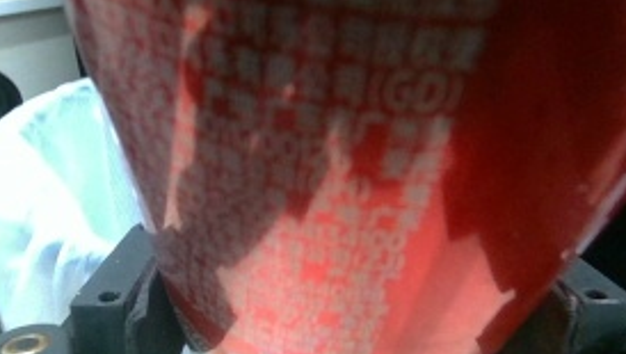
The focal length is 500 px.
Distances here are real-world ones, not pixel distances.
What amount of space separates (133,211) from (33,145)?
10.7cm

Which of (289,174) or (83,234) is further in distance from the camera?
(83,234)

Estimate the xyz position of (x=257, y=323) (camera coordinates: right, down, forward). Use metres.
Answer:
(-0.007, 0.019, 0.061)

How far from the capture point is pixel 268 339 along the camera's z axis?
0.206 feet

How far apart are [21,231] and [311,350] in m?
0.145

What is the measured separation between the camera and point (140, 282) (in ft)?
0.249

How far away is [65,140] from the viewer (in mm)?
265

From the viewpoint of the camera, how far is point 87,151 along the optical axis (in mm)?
288

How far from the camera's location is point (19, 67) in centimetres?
152.5

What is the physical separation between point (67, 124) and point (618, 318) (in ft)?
0.882

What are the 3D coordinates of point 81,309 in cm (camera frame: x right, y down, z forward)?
(-3.3, 1.9, 6.7)

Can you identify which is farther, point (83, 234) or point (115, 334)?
point (83, 234)

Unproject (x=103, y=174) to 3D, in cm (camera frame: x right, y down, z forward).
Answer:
(-13.2, -0.2, 30.6)

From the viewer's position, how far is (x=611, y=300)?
7.1 centimetres

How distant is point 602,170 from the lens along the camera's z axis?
46 mm

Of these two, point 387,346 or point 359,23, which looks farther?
point 387,346

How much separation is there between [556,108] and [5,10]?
173.2cm

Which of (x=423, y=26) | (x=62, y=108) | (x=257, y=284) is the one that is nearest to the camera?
(x=423, y=26)

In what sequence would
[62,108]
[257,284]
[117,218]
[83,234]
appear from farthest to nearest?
[117,218], [62,108], [83,234], [257,284]

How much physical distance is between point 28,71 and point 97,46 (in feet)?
5.860

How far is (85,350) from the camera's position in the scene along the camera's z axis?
68 millimetres

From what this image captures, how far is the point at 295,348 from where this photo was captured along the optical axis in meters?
0.062

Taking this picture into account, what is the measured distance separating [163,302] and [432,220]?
0.051 m
